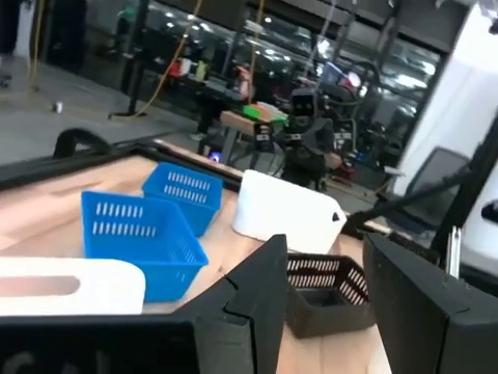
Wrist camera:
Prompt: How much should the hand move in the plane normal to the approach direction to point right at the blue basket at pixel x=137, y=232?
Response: Left by 21.9 cm; down by 14.9 cm.

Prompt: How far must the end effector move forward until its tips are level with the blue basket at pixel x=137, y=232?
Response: 30.2 cm.

